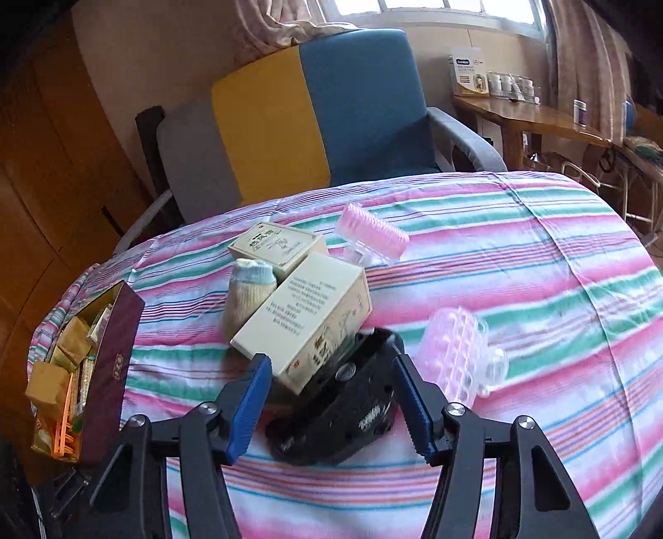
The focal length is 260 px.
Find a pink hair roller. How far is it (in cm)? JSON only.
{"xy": [369, 234], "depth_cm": 20.7}
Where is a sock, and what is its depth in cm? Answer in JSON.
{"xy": [252, 285], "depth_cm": 17.7}
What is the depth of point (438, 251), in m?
0.231
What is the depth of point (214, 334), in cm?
23.8
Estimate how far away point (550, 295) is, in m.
0.161
